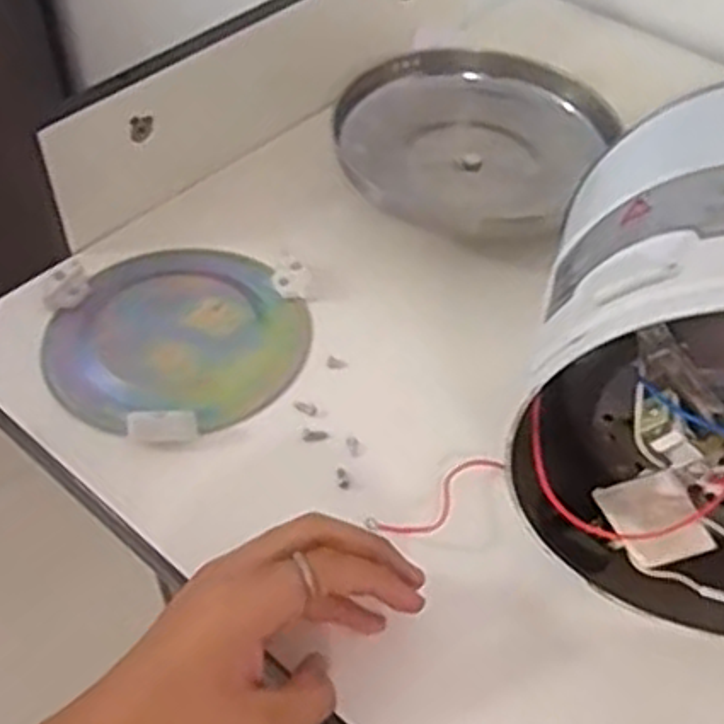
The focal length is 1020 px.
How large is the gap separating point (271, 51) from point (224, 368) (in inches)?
9.37

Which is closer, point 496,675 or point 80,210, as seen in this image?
point 496,675

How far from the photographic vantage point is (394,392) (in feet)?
1.899

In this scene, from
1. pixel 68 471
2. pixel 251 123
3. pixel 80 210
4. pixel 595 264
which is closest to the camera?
pixel 595 264

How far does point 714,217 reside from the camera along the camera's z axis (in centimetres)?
37.0

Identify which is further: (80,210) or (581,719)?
(80,210)

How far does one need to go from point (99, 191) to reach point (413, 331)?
8.75 inches

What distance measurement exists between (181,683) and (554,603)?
0.182m

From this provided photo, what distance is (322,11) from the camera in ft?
2.352

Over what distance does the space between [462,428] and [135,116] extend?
0.286 metres

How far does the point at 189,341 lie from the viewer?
60.3 centimetres

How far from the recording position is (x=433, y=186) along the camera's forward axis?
67.1 cm

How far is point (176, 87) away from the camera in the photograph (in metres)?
0.661

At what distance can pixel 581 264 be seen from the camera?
0.410 metres

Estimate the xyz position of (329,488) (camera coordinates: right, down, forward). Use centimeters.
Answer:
(-1.7, 6.7, 53.5)

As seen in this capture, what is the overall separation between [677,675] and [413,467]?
0.555 feet

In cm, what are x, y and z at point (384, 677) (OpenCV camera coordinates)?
(1.0, 14.2, 45.4)

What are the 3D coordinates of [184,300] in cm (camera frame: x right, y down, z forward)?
(-10.8, -3.7, 62.5)

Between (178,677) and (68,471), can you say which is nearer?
(178,677)

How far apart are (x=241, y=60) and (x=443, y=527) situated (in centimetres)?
35.6

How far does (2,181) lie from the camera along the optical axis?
1.527 m

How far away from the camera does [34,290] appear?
634 millimetres

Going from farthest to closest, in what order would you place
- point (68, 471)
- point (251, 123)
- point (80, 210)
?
point (251, 123), point (80, 210), point (68, 471)
